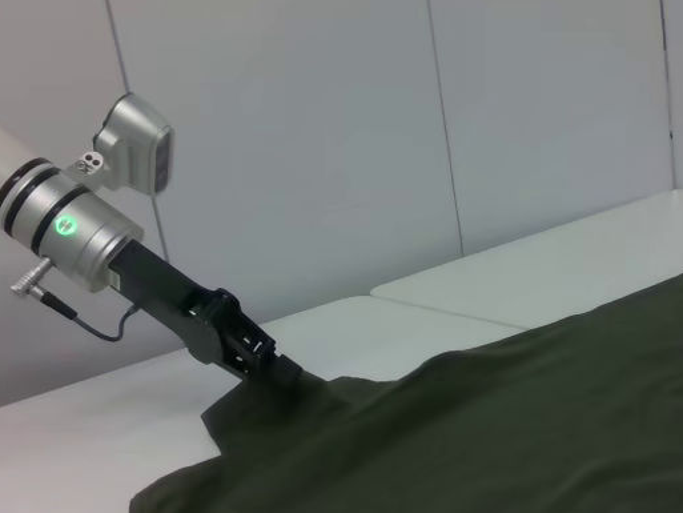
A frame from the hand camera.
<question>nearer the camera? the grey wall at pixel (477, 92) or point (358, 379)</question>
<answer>Point (358, 379)</answer>
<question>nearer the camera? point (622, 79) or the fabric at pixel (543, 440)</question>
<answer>The fabric at pixel (543, 440)</answer>
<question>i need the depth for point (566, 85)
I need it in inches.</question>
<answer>44.6 in</answer>
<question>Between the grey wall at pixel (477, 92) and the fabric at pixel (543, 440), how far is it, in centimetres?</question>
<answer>66.3 cm</answer>
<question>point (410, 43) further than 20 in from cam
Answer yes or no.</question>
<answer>Yes</answer>
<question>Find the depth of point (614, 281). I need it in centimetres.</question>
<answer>82.1 cm</answer>
